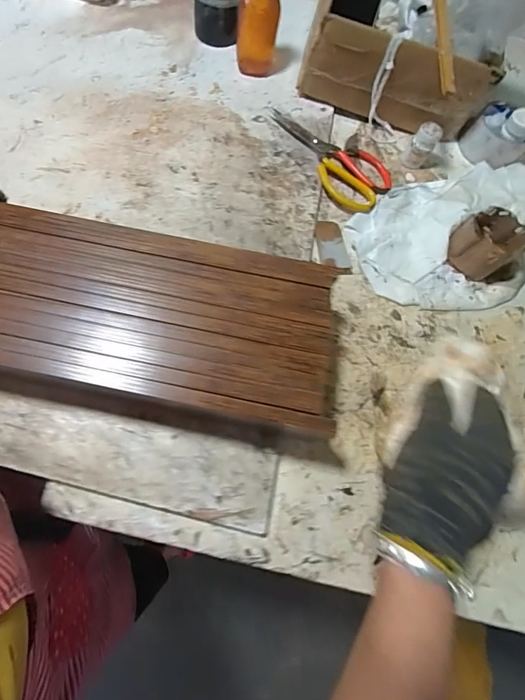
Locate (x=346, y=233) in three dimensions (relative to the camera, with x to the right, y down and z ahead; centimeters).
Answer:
(11.1, -15.8, 51.2)

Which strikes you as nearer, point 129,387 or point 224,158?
point 129,387

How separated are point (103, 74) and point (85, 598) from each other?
0.69 meters

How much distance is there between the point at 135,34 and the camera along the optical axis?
543mm

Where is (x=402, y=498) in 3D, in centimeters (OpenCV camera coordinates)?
(8.7, 9.0, 28.2)

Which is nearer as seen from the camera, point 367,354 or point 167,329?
point 167,329

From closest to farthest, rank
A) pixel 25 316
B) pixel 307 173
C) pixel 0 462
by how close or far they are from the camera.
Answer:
pixel 25 316 < pixel 0 462 < pixel 307 173

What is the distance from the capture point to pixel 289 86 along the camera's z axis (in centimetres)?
55.1

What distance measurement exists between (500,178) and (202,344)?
51.3cm

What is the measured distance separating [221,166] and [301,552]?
1.484 feet

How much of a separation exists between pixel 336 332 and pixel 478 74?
0.38 metres

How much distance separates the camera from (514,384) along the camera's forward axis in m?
0.49

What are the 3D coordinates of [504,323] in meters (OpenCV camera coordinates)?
(0.295, -0.041, 0.513)

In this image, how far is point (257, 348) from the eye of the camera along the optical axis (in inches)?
13.77

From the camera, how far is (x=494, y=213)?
1.601 ft

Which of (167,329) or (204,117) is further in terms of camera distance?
(204,117)

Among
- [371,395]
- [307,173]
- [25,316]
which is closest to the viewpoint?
[25,316]

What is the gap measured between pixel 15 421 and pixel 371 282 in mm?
429

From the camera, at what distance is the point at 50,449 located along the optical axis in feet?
1.25

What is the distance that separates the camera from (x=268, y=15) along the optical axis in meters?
0.48

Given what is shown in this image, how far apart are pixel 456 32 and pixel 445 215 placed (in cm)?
23.2

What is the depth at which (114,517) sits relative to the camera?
39.1 cm

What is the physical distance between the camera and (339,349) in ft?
1.54
